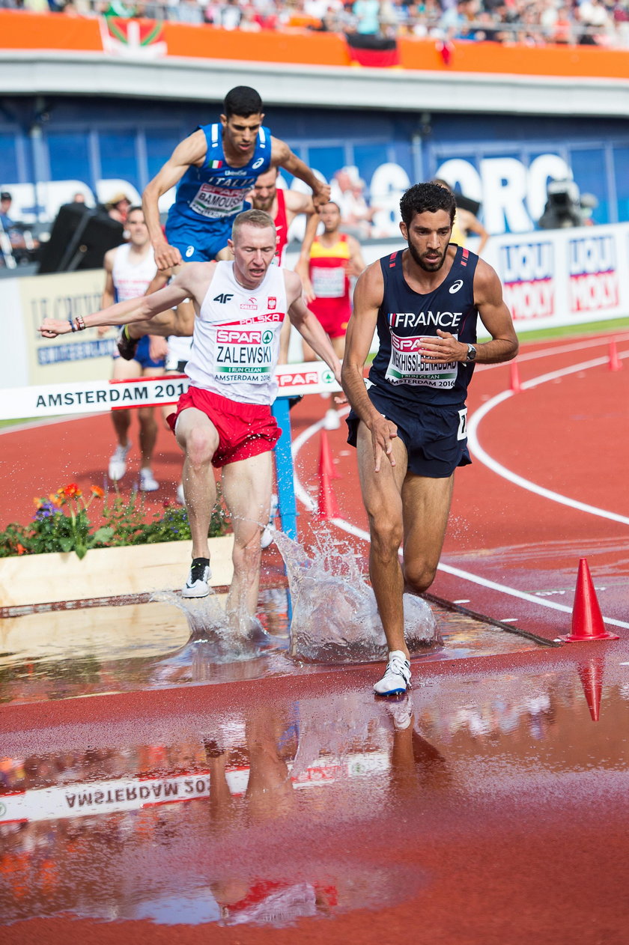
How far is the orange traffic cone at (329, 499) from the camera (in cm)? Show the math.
Opposite edges: (320, 473), (332, 519)
Actual size ~ 37.7 cm
Size in pixels = sqrt((332 - 320)**2 + (519 - 473)**2) = 48 px
Focal length ~ 2610 px
Depth = focal length * actual size / size in pixels = 2610 * 37.7 / 48 = 2049.9 cm
